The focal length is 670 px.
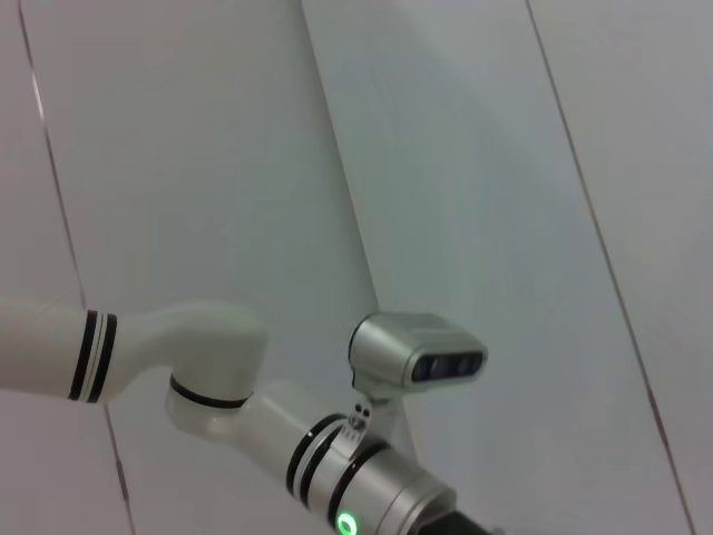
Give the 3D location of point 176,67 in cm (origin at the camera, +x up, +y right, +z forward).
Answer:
(26.1, -24.2, 87.8)

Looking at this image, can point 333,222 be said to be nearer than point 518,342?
No

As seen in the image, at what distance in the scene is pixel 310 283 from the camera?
88.5cm

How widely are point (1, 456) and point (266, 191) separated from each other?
430 millimetres

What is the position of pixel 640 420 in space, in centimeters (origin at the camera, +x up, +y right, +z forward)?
(-13.0, 23.7, 58.5)

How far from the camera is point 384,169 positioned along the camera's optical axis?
0.85 metres

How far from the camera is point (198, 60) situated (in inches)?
35.18

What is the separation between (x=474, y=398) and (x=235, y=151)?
0.44 metres

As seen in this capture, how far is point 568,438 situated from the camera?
0.65 meters

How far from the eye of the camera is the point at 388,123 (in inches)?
32.98

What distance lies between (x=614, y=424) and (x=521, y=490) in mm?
147

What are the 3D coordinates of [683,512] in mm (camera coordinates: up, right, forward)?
(-212, 278, 593)

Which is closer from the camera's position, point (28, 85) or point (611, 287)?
point (611, 287)

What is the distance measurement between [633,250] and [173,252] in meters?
0.52

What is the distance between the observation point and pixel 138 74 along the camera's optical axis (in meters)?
0.85

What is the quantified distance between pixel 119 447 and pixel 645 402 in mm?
552

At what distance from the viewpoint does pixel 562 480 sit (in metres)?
0.66

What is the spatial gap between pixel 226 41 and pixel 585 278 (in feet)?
1.89

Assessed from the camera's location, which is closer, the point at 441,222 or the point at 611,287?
the point at 611,287

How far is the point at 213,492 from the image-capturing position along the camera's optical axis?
77.9 centimetres

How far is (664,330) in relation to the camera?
56.2 centimetres
